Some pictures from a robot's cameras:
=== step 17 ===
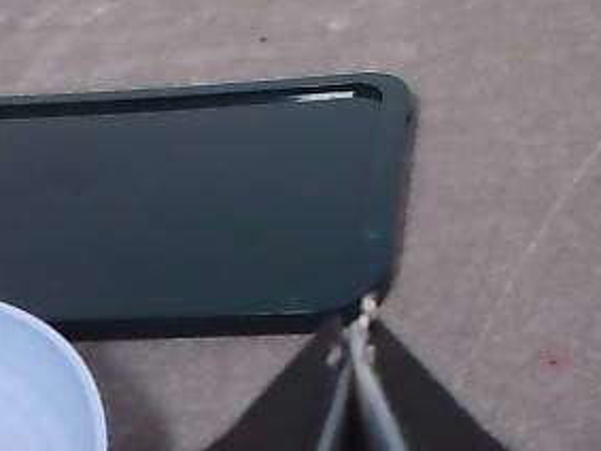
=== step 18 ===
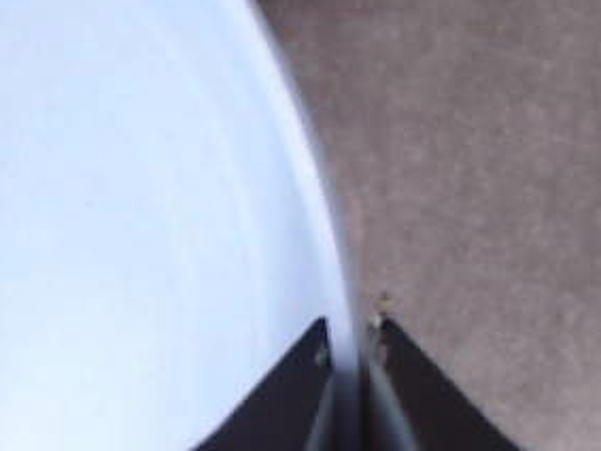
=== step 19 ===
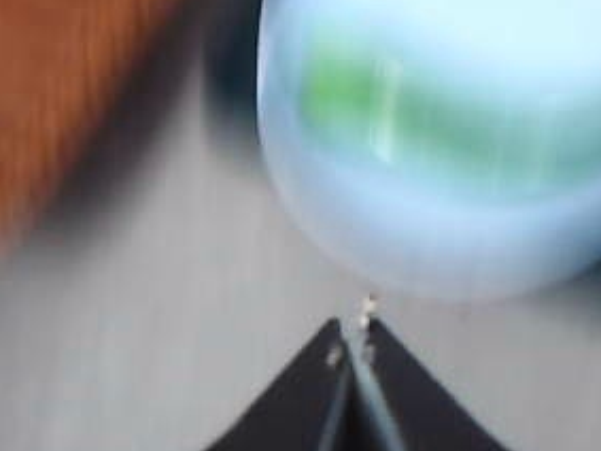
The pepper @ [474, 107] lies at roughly 17.1 inches from the camera.
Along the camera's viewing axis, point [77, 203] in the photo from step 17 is 15.7 inches out.
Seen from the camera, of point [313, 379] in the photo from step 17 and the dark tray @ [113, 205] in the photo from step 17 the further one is the dark tray @ [113, 205] in the photo from step 17.
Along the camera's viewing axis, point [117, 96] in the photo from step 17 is 18.3 inches out.
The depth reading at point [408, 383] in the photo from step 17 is 4.3 inches.
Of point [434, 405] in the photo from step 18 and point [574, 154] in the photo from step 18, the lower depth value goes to point [434, 405] in the photo from step 18.
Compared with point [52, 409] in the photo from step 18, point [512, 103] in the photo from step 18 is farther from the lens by 3.4 inches.
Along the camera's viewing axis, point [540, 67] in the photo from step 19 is 17.0 inches out.
